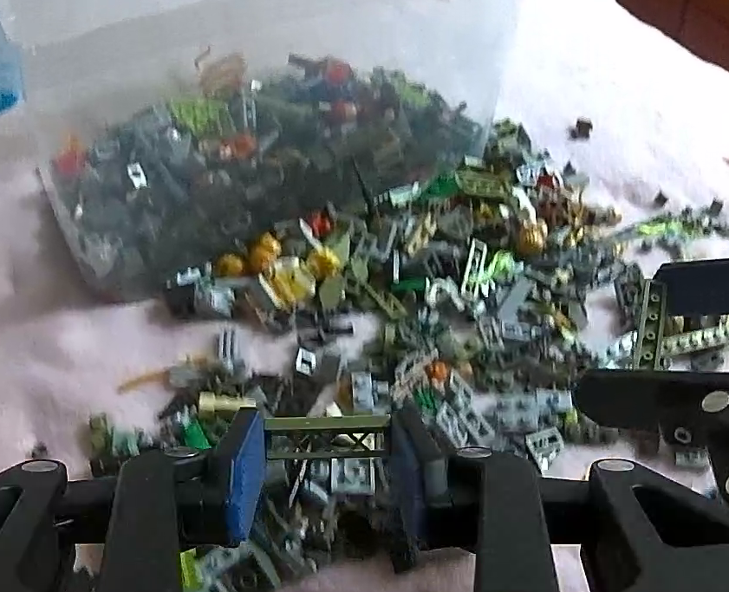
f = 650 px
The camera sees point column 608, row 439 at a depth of 25 cm.
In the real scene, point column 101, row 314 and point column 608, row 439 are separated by 23 cm, point to point.
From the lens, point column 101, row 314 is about 28 cm away.
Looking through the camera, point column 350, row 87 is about 28 cm away.
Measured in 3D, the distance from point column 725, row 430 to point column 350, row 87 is 22 cm.
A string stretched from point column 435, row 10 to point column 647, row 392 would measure 20 cm.
